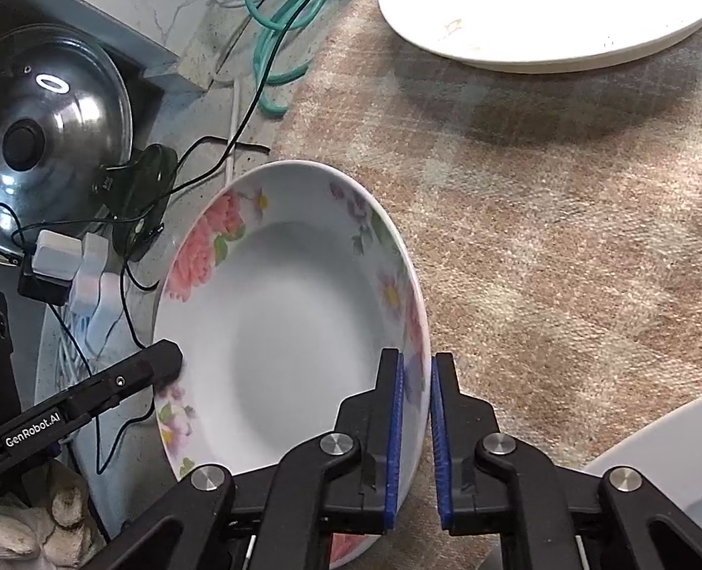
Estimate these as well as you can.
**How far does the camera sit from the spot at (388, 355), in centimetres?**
11.8

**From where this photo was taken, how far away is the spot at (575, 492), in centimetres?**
6.6

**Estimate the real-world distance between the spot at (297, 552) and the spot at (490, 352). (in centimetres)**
10.2

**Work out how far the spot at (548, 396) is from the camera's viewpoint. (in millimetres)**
120

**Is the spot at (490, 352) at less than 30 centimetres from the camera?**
Yep.

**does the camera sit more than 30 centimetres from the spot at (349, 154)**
Nope.

